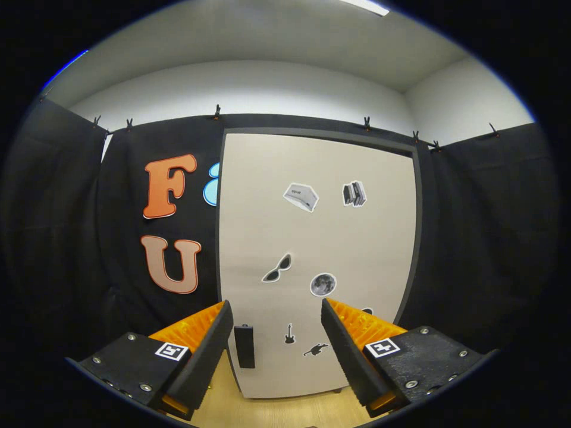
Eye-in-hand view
The spot at pixel column 420, row 161 appears at a camera distance of 90.1 cm.
In this photo, of the spot at pixel column 220, row 85 and the spot at pixel column 148, row 242, the more distant one is the spot at pixel column 220, row 85.
Along the camera's viewing axis, the spot at pixel column 190, row 258 is 68.9 cm out.
Of the two, the spot at pixel column 433, row 269 and the spot at pixel column 198, row 165, the one nearest the camera is the spot at pixel column 198, row 165.
The camera depth at the spot at pixel column 162, row 192 is 68.6 cm.
The actual distance between the spot at pixel column 220, row 85 and the spot at pixel column 420, row 161 is close to 136.7 cm.
